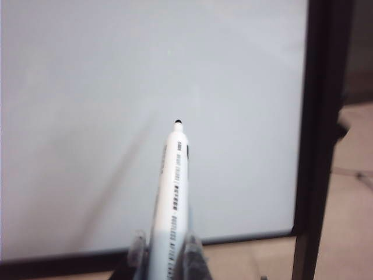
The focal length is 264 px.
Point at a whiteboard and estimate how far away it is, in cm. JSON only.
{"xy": [116, 88], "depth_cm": 28.8}
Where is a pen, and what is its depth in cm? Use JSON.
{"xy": [172, 192], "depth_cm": 12.3}
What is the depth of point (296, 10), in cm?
25.3
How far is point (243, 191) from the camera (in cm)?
36.3
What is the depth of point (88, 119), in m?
0.31
